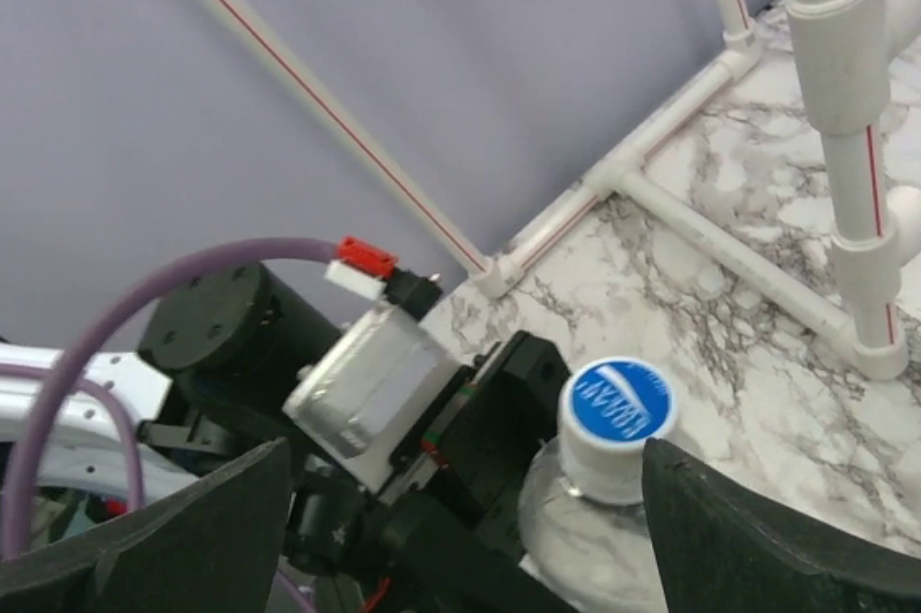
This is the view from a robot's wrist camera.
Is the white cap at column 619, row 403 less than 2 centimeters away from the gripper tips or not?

no

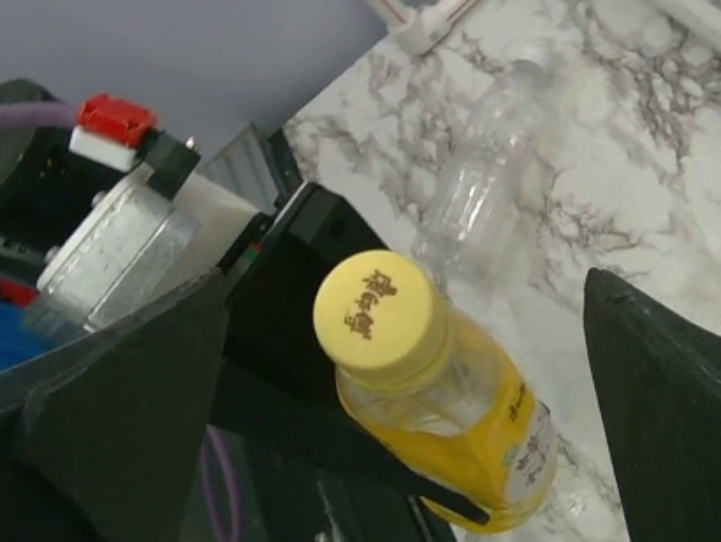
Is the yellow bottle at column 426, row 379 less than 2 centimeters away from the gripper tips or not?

no

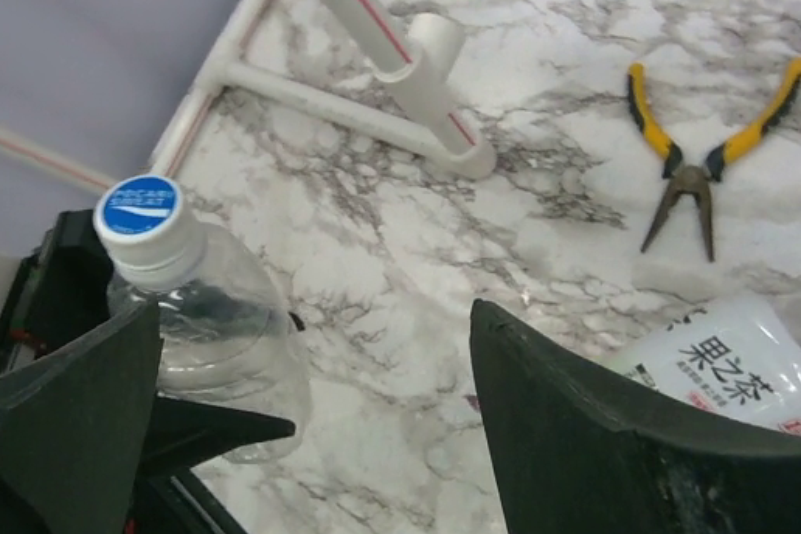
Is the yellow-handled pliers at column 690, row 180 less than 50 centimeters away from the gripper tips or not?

yes

